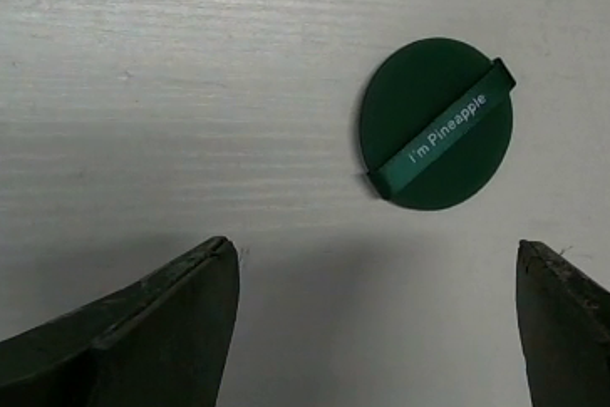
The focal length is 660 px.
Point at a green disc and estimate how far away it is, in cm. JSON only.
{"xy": [434, 116], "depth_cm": 19.8}
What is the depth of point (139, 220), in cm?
17.9
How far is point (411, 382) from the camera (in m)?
0.22
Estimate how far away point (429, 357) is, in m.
0.22
